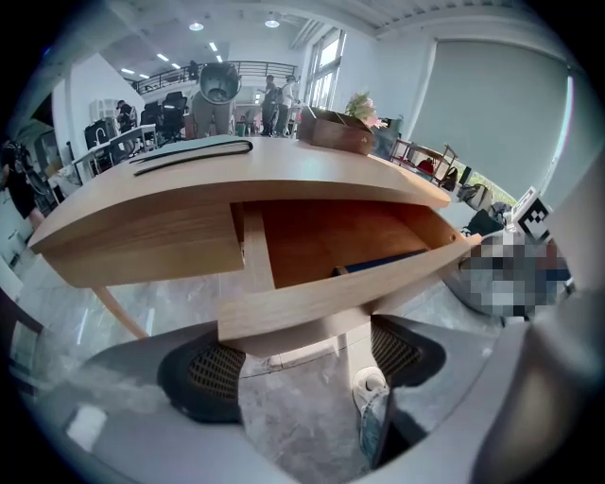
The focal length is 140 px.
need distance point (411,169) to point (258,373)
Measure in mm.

2169

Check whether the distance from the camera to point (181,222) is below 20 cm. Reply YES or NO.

YES.

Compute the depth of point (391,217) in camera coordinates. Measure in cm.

28.6

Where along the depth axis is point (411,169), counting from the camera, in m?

1.368

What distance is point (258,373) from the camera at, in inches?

11.7

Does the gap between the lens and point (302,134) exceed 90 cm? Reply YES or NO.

NO.

